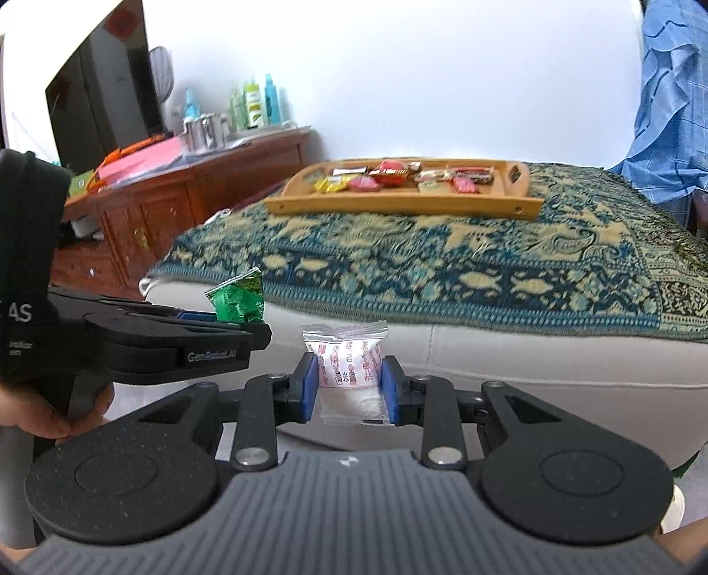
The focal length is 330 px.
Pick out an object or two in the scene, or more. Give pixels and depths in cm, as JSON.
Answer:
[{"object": "tray", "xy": [398, 204], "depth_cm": 39.8}, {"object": "green packet", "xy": [237, 299], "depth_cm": 22.5}, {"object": "white snack packet", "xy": [350, 363], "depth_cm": 13.7}]

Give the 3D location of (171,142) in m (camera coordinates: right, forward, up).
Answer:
(-0.438, 0.665, 0.343)

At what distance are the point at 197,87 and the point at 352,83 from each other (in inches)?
25.59

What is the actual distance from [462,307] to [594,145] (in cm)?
80.5

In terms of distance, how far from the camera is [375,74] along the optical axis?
0.808m

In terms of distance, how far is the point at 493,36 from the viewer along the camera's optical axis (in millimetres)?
630

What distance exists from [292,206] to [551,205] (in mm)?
363

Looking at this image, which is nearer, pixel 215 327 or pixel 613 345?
pixel 215 327

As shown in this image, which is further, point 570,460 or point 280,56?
point 280,56

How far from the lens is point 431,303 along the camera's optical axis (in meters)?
0.276

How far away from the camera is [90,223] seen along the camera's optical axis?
1.053 meters

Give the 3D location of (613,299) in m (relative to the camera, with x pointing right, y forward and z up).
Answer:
(0.234, 0.226, -0.014)

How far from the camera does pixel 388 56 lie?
0.766 metres

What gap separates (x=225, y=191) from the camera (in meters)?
0.647

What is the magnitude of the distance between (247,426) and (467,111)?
93.0cm

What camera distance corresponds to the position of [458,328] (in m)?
0.259

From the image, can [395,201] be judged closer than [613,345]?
No

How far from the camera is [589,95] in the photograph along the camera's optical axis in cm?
60.2
